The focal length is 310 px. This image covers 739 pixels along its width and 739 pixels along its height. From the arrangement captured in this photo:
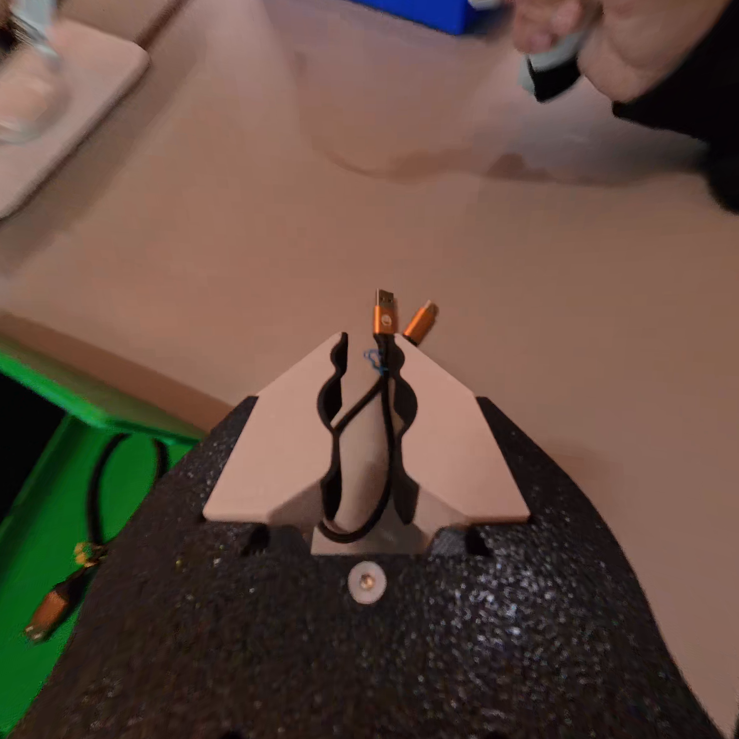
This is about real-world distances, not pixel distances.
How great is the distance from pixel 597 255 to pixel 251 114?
298 mm

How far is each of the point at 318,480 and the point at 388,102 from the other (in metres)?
0.30

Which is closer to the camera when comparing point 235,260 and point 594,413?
point 594,413

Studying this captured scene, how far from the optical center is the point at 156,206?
25.9 cm

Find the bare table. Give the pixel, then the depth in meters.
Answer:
(400,208), 0.223 meters

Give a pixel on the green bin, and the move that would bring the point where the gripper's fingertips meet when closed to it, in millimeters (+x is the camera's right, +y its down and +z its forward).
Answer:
[92,400], offset (-97, 25, -44)

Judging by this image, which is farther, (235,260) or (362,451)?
(235,260)

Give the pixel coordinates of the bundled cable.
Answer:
(387,399)

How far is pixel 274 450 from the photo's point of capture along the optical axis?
0.255 ft

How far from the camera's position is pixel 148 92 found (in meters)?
0.30

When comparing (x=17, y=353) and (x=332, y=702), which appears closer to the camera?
(x=332, y=702)

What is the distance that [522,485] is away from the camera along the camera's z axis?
2.75 inches

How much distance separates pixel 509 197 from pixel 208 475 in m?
0.24

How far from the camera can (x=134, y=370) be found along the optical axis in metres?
0.22

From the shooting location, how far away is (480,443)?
0.08 meters

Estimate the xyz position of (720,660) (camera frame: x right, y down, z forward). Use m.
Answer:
(0.153, 0.127, 0.135)

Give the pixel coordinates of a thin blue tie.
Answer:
(373,358)

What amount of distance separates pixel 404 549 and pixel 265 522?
12.8 centimetres

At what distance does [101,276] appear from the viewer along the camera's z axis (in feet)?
0.81

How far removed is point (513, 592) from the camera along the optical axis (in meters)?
0.05

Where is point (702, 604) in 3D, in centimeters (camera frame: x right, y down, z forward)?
(15.1, 10.7, 14.1)
